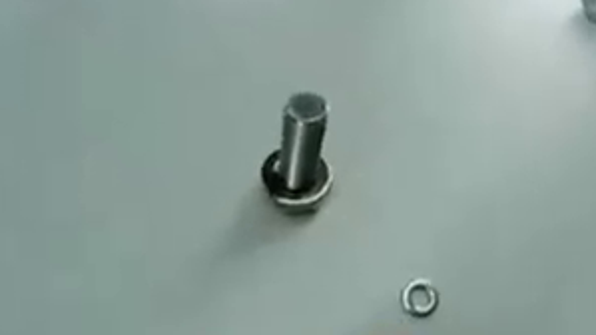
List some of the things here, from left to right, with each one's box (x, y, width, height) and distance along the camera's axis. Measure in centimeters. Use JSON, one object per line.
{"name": "metal bolt", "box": [277, 92, 52, 101], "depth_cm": 17.5}
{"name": "small metal nut", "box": [401, 277, 38, 42], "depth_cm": 20.2}

